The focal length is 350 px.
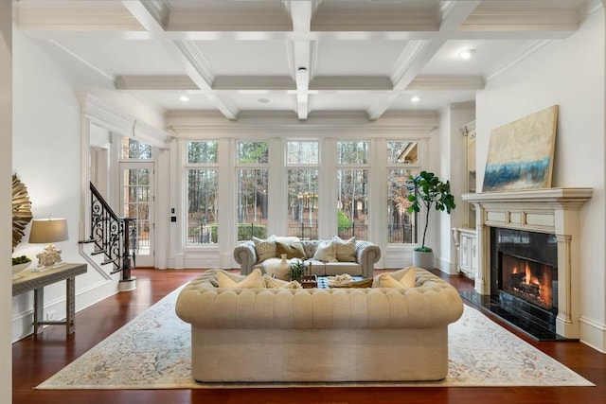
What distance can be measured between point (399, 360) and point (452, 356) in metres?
0.80

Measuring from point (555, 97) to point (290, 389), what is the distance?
3935mm

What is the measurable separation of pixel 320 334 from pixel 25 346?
9.52ft

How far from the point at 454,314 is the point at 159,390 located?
221 cm

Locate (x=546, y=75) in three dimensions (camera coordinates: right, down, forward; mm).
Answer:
(2703, -1407, 3855)

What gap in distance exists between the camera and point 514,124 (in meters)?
4.35

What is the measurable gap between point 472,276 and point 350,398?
4.36 meters

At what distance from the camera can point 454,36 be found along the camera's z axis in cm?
345

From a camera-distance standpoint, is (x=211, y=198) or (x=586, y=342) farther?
(x=211, y=198)

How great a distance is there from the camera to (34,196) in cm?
371

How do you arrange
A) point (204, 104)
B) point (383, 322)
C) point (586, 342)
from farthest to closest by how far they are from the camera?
1. point (204, 104)
2. point (586, 342)
3. point (383, 322)

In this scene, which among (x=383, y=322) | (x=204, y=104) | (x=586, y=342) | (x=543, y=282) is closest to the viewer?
(x=383, y=322)

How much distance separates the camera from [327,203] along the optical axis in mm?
7254

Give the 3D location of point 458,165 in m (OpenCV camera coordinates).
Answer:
(2.94, -0.70, 6.56)

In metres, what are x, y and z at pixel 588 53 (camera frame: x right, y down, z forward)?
(2.71, -1.41, 3.29)

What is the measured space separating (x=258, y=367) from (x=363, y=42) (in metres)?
3.50

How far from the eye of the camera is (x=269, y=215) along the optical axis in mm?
7262

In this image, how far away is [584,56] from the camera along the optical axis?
3340 millimetres

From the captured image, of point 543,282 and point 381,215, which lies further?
point 381,215

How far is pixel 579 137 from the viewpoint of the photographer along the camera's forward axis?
11.2ft

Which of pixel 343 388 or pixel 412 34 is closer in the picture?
pixel 343 388

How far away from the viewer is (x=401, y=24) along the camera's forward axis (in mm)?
3355

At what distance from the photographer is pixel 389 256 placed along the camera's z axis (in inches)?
285
